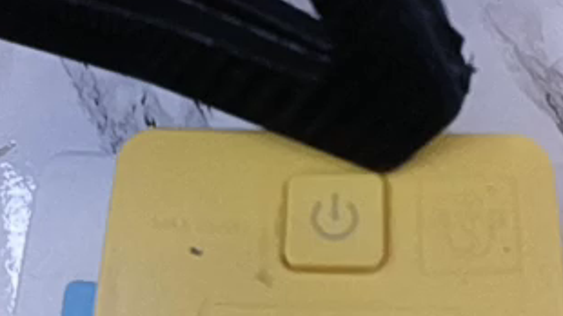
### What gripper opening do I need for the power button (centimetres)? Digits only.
1.2

